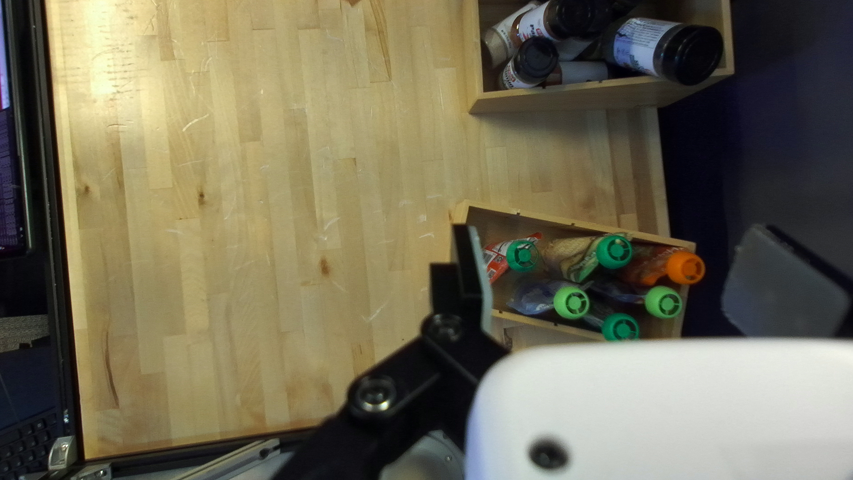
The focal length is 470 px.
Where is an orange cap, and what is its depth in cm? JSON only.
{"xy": [685, 266], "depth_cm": 45.0}
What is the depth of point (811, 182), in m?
0.59
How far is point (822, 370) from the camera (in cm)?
8.1
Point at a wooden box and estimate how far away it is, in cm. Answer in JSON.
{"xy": [644, 90], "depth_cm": 54.6}
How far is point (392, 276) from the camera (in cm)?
59.6
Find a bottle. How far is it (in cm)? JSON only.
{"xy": [671, 50], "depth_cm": 45.4}
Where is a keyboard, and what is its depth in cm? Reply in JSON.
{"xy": [28, 437], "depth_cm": 55.8}
